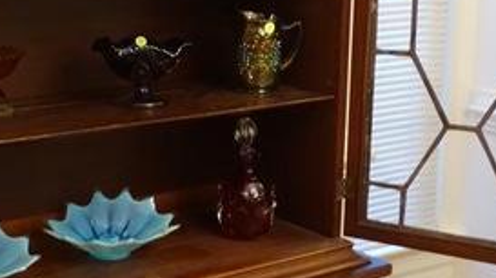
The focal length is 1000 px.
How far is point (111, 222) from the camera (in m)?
1.972
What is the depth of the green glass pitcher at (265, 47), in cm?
201.8
